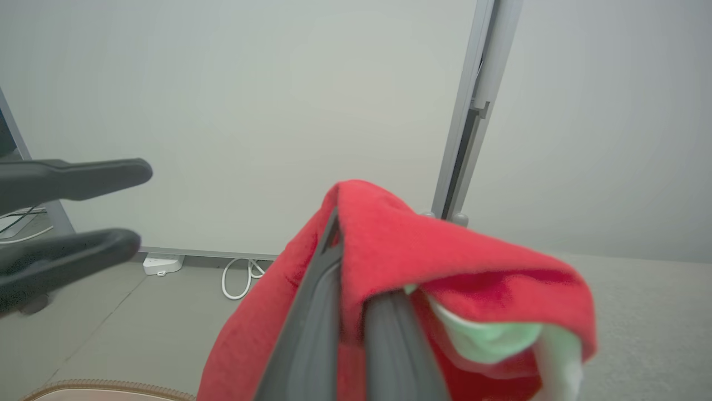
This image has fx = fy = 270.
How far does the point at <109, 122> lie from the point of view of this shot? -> about 22.5 inches
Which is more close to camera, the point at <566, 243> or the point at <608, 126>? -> the point at <608, 126>
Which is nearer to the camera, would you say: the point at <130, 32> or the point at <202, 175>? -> the point at <130, 32>
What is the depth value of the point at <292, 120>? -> about 22.2 inches
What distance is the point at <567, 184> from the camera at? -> about 24.5 inches
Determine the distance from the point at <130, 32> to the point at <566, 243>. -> about 43.1 inches
